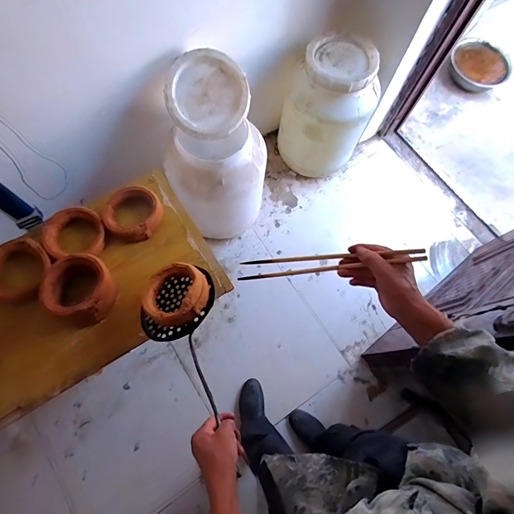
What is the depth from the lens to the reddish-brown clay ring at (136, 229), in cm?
103.6
